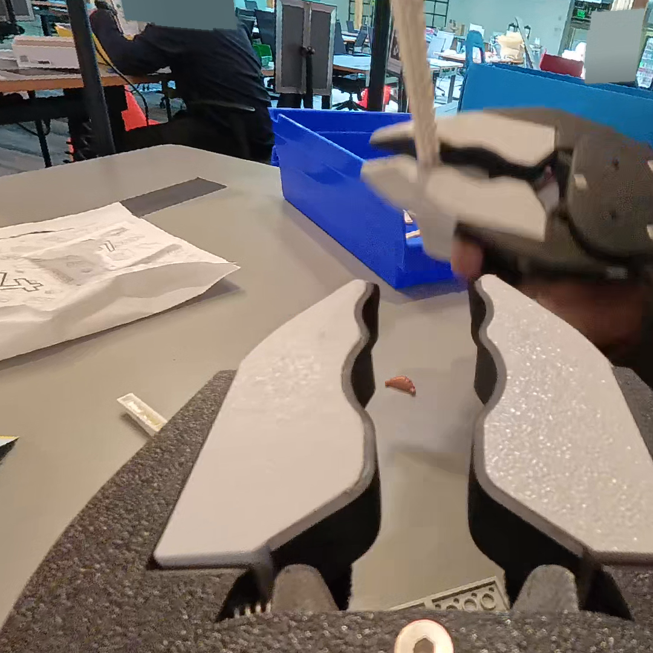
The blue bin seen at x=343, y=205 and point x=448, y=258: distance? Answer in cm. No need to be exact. About 24 centimeters apart.
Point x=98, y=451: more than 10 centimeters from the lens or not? Yes.
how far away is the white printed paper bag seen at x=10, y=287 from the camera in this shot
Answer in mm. The depth is 403 millimeters.
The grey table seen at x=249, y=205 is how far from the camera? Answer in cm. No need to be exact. Looks like 60 centimeters.
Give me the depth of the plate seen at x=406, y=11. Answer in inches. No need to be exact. 6 inches.
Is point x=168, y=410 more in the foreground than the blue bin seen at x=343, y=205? Yes.
